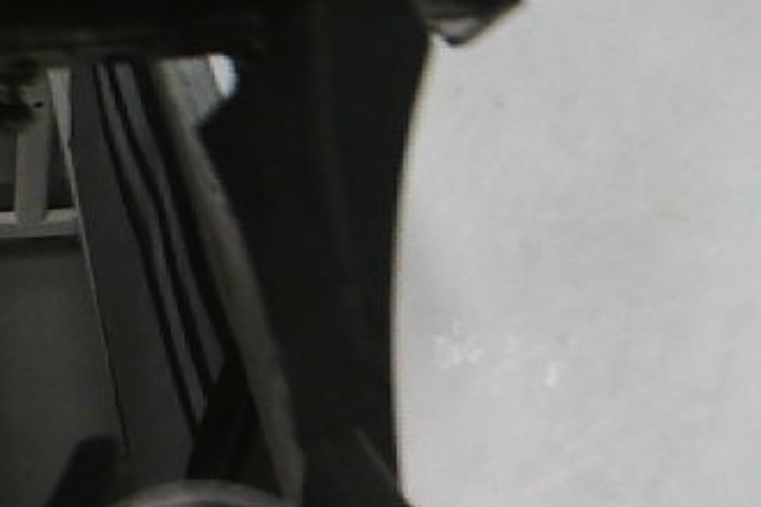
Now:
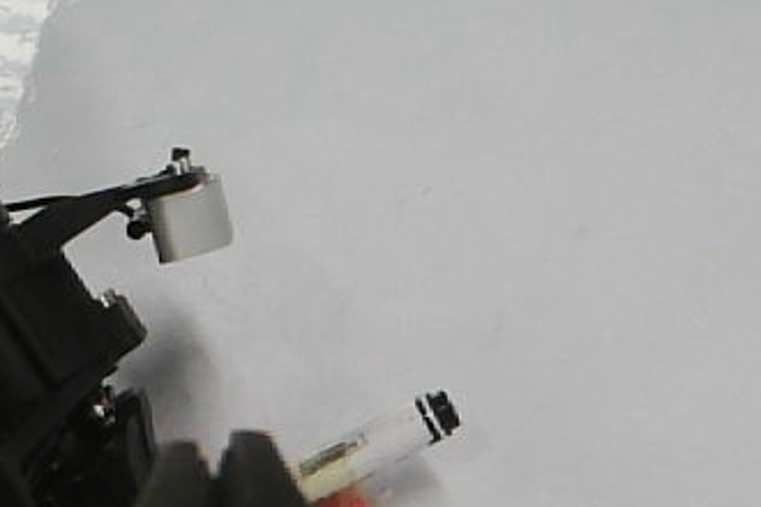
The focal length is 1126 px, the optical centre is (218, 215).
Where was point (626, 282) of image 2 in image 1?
out of view
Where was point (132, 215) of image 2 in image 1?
moved
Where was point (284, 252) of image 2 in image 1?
out of view
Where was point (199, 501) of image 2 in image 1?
on the gripper
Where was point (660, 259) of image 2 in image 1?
out of view
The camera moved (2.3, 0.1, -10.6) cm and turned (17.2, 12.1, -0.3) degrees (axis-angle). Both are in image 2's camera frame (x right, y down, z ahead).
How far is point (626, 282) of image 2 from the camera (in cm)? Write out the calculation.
In image 1: out of view, so can't triangulate
Depth by eye ≈ 40.1 cm
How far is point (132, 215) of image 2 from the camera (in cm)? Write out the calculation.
In image 1: it moved, so can't triangulate
Depth by eye ≈ 38.3 cm
